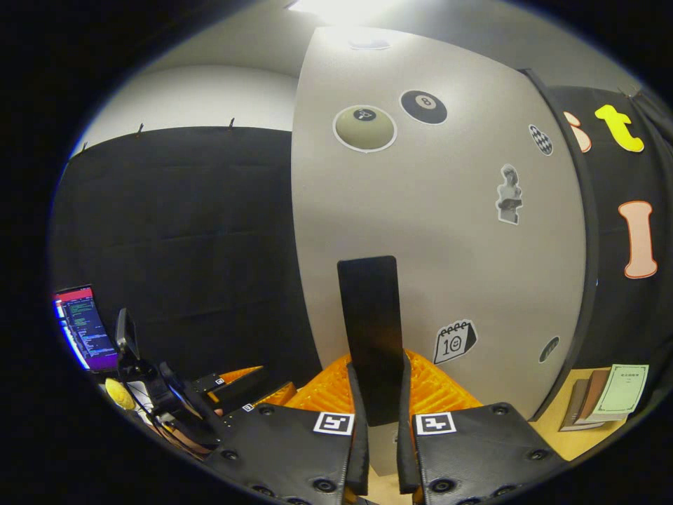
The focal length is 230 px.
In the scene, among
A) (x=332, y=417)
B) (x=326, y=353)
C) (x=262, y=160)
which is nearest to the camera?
(x=332, y=417)

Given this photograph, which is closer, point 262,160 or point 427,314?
point 427,314

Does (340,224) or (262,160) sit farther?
(262,160)

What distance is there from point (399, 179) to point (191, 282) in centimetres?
34.1

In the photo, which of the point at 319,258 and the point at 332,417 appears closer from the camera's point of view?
the point at 332,417

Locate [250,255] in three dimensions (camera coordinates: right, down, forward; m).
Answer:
(-0.147, 0.005, 0.361)

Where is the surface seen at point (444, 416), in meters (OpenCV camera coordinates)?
(0.036, 0.070, 0.055)

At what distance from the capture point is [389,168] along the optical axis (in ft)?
0.51

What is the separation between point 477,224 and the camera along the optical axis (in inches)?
6.43

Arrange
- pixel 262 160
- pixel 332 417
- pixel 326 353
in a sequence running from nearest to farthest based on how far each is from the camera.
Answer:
pixel 332 417, pixel 326 353, pixel 262 160

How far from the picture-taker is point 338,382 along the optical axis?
0.10 m

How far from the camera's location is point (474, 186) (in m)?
0.16

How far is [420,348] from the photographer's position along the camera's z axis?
15.7 centimetres

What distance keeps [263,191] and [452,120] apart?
12.99 inches

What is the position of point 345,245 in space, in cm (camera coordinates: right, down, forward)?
(0.6, -0.6, 15.3)

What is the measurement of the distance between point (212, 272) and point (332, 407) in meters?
0.32

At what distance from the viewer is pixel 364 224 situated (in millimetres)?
155

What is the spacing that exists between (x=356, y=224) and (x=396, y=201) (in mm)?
37

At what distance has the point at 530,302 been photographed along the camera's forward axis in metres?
0.17

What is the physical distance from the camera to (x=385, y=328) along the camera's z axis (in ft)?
0.38

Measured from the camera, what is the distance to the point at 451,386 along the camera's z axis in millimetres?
83

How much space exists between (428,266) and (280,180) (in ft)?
1.15

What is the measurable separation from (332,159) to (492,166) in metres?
0.16
